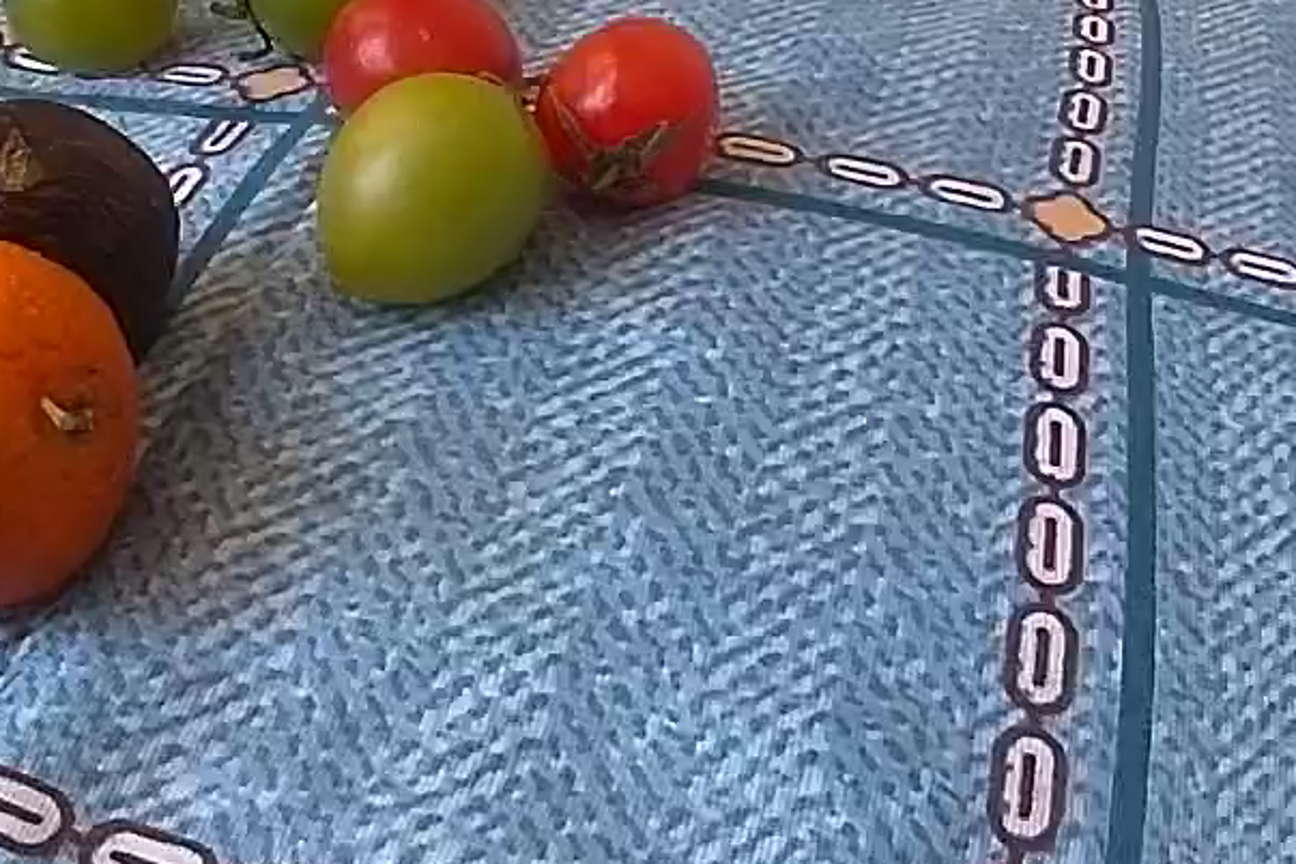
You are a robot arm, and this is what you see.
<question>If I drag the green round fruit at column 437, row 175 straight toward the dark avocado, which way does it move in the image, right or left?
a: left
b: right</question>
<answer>a</answer>
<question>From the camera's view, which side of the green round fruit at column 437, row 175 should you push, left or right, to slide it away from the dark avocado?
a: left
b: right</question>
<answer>a</answer>
